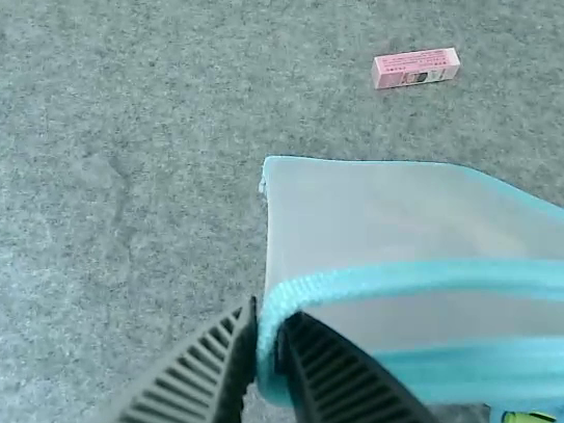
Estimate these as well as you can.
How long is it, the pink eraser? (in mm) Return JSON.
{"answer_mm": 57}
Tell me if the pink eraser would slide into a 40 mm opening without touching the sides. Return JSON.
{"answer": true}
